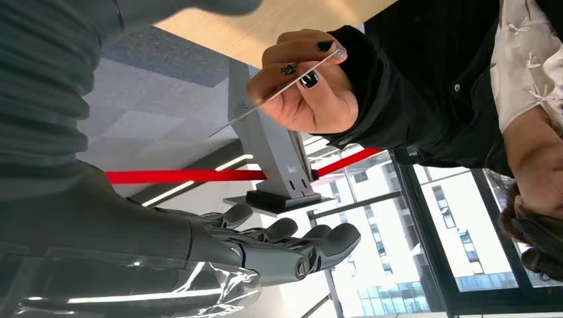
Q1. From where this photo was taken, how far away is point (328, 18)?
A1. 50 centimetres

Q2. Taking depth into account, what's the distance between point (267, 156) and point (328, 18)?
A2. 87 centimetres

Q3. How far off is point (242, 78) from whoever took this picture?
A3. 140 centimetres

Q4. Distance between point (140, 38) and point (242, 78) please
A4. 60 centimetres

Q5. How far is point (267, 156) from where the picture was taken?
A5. 133 centimetres

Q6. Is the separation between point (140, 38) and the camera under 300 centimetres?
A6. yes

